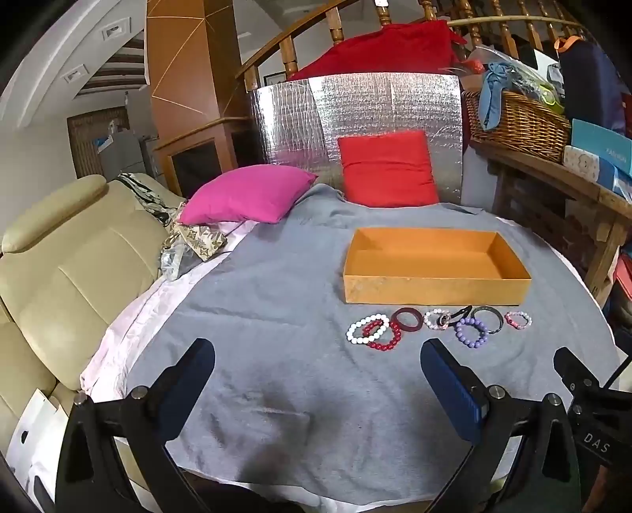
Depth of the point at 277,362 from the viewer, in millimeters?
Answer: 354
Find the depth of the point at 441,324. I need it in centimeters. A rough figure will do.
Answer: 35
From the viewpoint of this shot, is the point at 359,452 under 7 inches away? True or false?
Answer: False
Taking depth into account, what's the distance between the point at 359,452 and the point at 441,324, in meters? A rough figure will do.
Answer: 0.24
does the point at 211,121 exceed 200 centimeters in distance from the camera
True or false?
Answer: False
